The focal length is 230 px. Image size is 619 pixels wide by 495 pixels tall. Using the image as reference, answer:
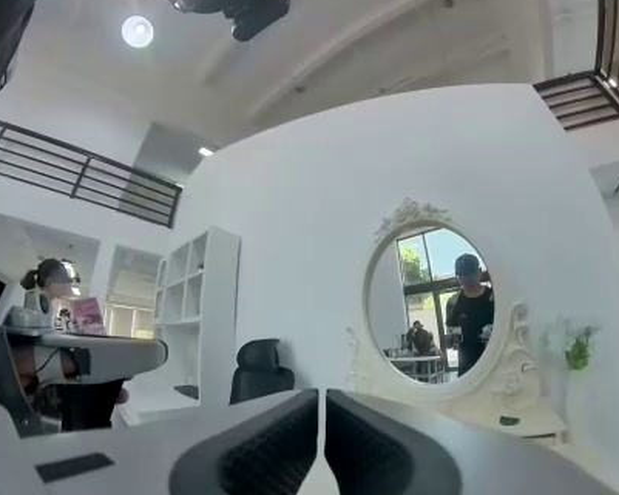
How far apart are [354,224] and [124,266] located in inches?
149.86

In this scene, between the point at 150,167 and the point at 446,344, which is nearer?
the point at 446,344

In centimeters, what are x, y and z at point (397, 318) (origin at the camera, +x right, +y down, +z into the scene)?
(32.9, 26.2, 80.5)

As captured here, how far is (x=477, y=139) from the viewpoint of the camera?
0.759 meters

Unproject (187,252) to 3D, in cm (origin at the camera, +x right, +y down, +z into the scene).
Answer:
(-96.8, 2.0, 176.2)

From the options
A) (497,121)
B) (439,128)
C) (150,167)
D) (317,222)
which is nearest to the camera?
(497,121)

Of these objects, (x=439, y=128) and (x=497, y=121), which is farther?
(x=439, y=128)

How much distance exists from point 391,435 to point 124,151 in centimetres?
537.2

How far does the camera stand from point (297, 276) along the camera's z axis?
1180mm

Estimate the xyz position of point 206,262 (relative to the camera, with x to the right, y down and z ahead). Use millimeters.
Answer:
(-669, 89, 1453)

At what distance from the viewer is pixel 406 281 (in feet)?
2.712

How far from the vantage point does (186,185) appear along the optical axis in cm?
360.6

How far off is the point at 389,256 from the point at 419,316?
0.873 ft

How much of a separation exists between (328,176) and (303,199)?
193 mm

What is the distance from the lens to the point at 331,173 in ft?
4.096

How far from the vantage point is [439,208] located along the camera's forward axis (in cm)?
75.4

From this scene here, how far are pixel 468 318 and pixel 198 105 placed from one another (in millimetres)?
5759

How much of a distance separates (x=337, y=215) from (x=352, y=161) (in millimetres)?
305

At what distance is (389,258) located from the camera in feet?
2.948

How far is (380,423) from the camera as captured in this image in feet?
0.216

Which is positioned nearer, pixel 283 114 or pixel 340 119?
pixel 340 119

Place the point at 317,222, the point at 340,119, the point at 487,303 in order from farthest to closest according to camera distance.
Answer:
the point at 340,119 → the point at 317,222 → the point at 487,303

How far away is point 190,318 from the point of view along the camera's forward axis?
4.631 ft
